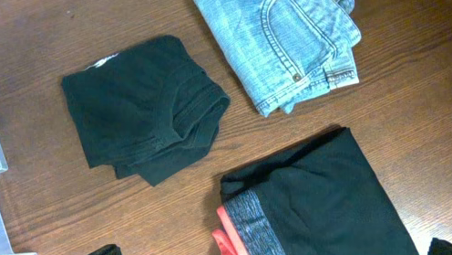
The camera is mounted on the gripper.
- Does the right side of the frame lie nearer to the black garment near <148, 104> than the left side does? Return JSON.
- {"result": "no"}
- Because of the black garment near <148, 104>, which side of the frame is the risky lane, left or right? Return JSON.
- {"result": "left"}
